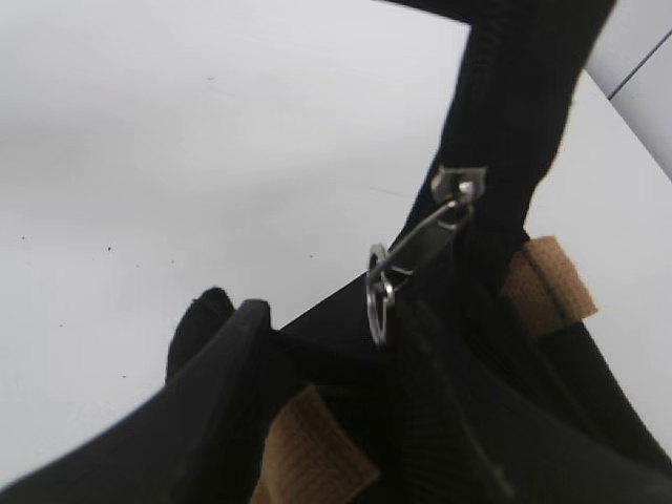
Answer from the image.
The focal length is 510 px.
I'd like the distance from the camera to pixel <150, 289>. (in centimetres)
approx. 32.1 centimetres
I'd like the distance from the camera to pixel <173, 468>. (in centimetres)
approx. 6.1 centimetres
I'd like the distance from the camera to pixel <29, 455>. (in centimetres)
approx. 27.4 centimetres
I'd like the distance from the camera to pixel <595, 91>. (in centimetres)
approx. 49.5 centimetres
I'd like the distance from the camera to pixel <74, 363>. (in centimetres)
approx. 29.7 centimetres
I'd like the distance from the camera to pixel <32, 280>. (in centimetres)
approx. 31.5 centimetres
